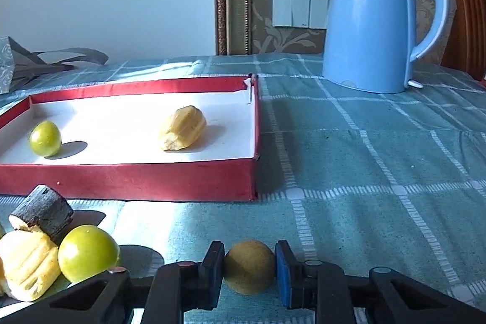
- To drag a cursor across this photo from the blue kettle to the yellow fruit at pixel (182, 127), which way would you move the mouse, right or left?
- Left.
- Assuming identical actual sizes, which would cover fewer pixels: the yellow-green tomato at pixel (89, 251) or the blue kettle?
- The blue kettle.
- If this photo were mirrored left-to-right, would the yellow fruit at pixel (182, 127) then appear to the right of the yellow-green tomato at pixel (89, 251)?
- No.
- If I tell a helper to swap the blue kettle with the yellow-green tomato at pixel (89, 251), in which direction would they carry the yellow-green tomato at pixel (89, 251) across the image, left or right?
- Right.
